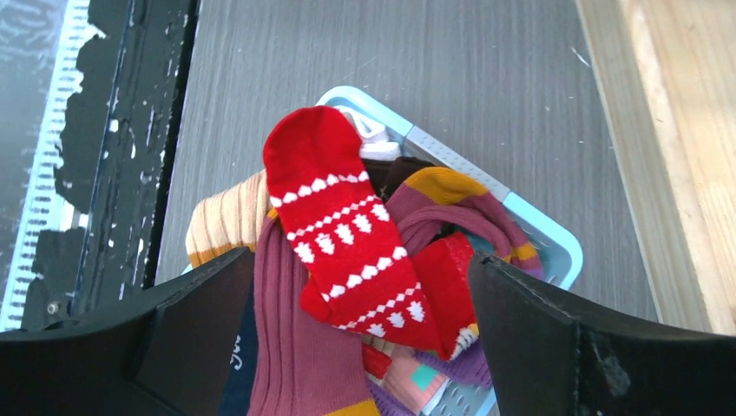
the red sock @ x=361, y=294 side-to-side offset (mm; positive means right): 2
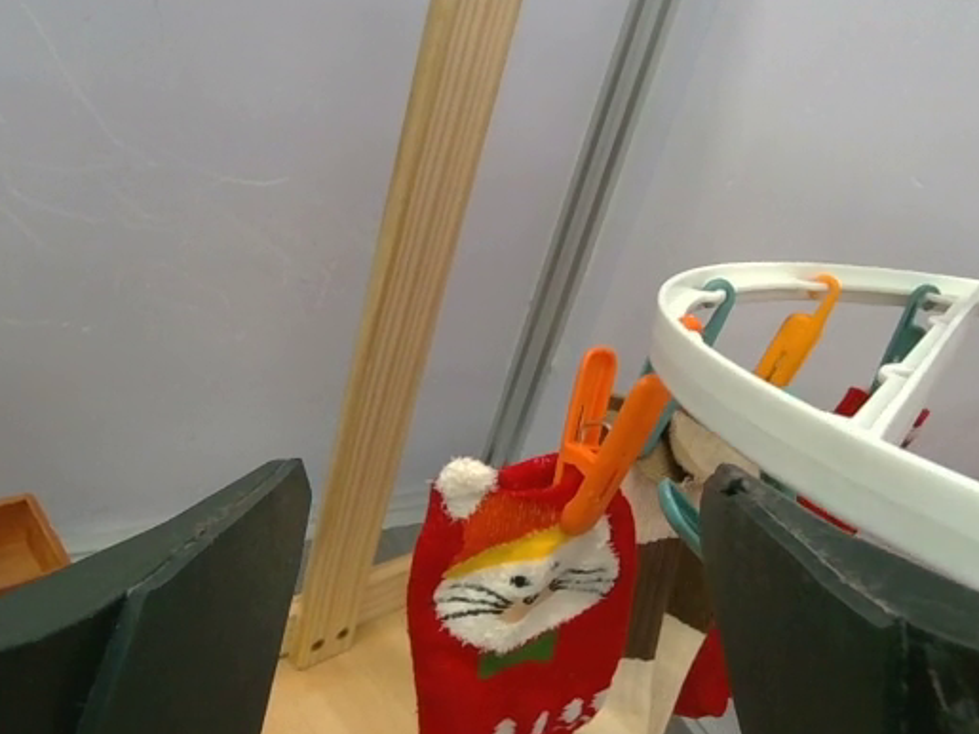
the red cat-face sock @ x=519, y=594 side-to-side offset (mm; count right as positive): 5
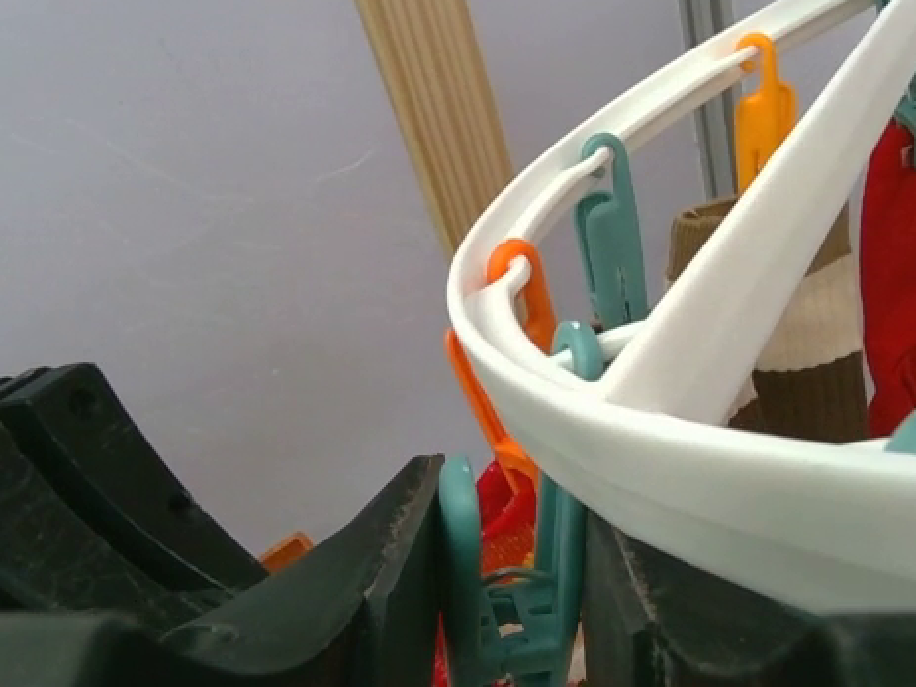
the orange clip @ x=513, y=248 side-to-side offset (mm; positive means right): 1
